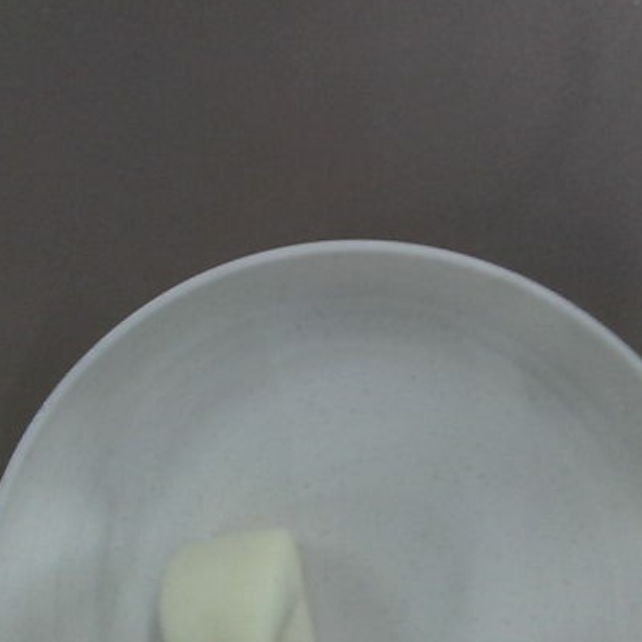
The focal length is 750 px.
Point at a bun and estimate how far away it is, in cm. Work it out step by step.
Location: (239, 613)
Edge pixels: (159, 630), (306, 602)
Size in the image = sqrt((306 - 159)^2 + (630 - 602)^2) = 150 px
True size: about 4.1 cm
Distance from the camera = focal length * true size / size in the image = 750 * 4.1 / 150 = 20.5 cm
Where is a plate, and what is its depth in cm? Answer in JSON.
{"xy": [450, 392], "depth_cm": 20.8}
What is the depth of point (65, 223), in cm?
22.7
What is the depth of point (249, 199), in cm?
22.2
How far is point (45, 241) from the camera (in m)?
0.228
